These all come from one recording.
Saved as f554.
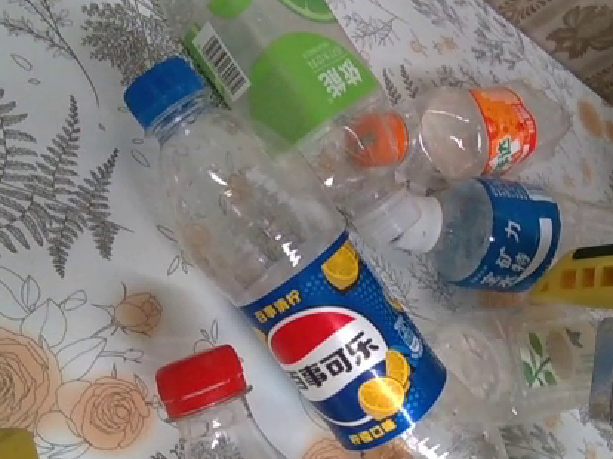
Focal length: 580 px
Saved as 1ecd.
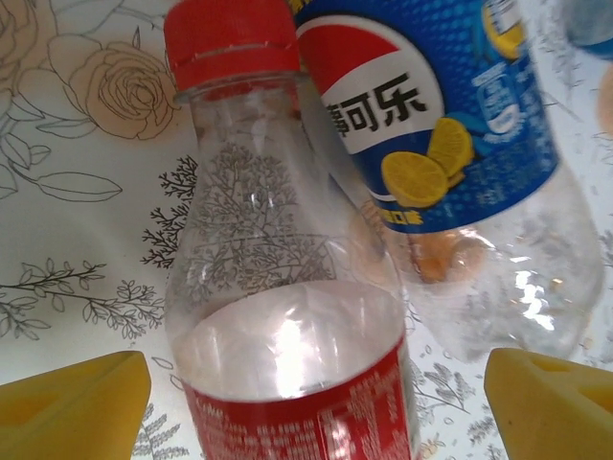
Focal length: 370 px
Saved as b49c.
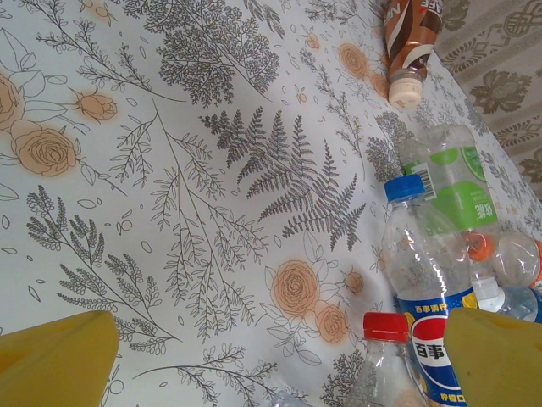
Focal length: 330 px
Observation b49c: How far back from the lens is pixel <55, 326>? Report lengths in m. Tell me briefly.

The distance between the lens and pixel <55, 326> is 0.081 m.

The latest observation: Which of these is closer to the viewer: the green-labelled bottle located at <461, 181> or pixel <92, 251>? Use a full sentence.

In the depth comparison of the green-labelled bottle located at <461, 181> and pixel <92, 251>, the closer one is pixel <92, 251>.

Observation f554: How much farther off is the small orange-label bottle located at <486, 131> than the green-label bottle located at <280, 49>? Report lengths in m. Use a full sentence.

Along the optical axis, the small orange-label bottle located at <486, 131> is offset behind the green-label bottle located at <280, 49> by 0.080 m.

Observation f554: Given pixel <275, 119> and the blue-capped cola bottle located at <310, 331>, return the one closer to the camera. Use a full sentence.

Of the two, pixel <275, 119> and the blue-capped cola bottle located at <310, 331>, the one nearest the camera is the blue-capped cola bottle located at <310, 331>.

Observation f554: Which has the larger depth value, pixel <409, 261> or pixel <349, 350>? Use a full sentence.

Given pixel <409, 261> and pixel <349, 350>, the farther one from the lens is pixel <409, 261>.

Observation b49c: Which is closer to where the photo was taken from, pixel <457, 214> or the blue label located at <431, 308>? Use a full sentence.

Measured from the camera, the closer of pixel <457, 214> and the blue label located at <431, 308> is the blue label located at <431, 308>.

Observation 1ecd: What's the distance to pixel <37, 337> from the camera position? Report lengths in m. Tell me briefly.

Pixel <37, 337> lies at roughly 0.105 m from the camera.

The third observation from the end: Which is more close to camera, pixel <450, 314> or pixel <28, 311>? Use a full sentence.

Between pixel <450, 314> and pixel <28, 311>, the one that comes first in depth is pixel <28, 311>.

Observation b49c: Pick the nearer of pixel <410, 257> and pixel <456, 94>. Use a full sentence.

Between pixel <456, 94> and pixel <410, 257>, the nearer to the camera turns out to be pixel <410, 257>.

